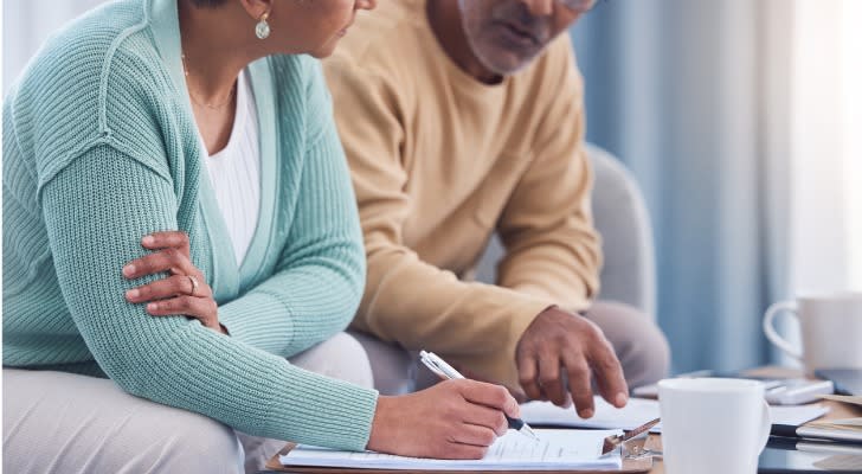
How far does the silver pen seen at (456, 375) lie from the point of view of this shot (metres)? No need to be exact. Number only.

1.4

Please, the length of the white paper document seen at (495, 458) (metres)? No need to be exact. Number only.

0.3

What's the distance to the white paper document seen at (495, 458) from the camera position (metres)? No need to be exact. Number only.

1.4

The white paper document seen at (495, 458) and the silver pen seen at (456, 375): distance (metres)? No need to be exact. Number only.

0.1

